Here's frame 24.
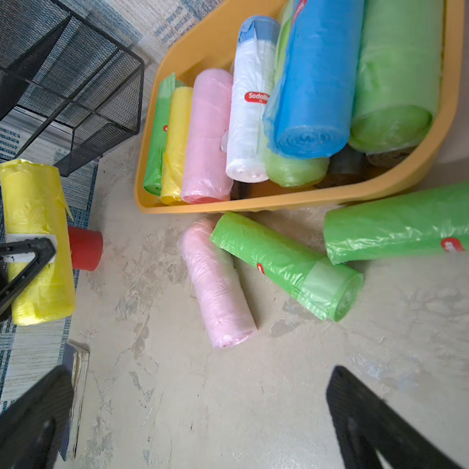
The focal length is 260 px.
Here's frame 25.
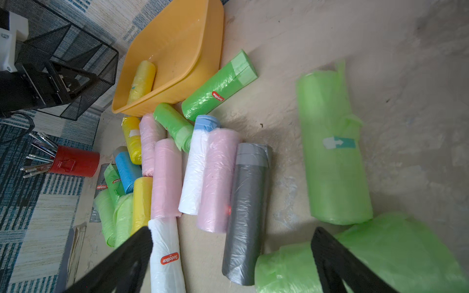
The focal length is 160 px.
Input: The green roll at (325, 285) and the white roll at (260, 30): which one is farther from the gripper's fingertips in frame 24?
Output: The white roll.
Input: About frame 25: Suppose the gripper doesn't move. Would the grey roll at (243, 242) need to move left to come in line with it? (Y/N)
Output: Y.
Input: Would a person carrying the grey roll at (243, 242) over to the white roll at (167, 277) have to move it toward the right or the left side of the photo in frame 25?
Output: Left.
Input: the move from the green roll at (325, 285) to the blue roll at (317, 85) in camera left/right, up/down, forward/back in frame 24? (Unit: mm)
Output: 30 mm left, 122 mm up and 52 mm back.
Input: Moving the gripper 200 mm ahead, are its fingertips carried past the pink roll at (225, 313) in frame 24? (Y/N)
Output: Y.
